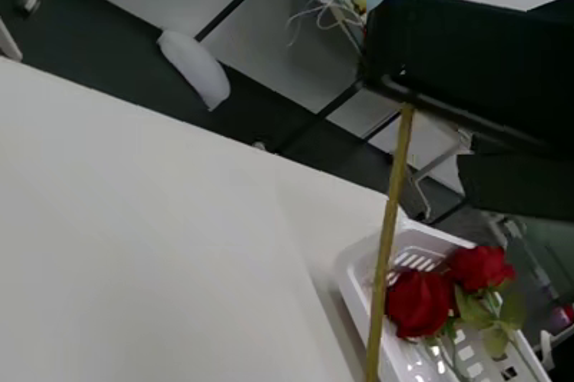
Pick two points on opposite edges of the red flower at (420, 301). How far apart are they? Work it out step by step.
True span ≈ 7.8 cm
Edges: (420, 272), (420, 336)
Span in the image = 336 - 272 = 64 px
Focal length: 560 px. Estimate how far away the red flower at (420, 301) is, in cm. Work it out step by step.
Depth = focal length × true span / span in the image = 560 × 7.8 / 64 = 68.2 cm
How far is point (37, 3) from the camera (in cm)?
182.7
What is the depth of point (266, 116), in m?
2.778
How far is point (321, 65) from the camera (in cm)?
292.9
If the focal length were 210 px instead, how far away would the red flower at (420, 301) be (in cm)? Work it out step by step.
Depth = focal length × true span / span in the image = 210 × 7.8 / 64 = 25.6 cm
